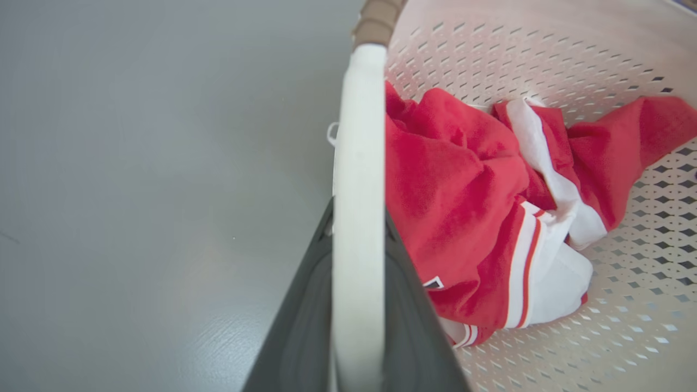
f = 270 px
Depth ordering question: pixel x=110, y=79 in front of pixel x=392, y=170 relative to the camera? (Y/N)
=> N
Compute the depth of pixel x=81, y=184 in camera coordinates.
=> about 6.8 inches
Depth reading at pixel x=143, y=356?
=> about 7.1 inches
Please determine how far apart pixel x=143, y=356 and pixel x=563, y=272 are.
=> about 11.9 inches
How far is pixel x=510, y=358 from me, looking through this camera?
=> about 7.6 inches
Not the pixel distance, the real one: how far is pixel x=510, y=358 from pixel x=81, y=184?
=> about 12.9 inches
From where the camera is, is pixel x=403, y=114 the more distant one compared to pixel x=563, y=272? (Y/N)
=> N
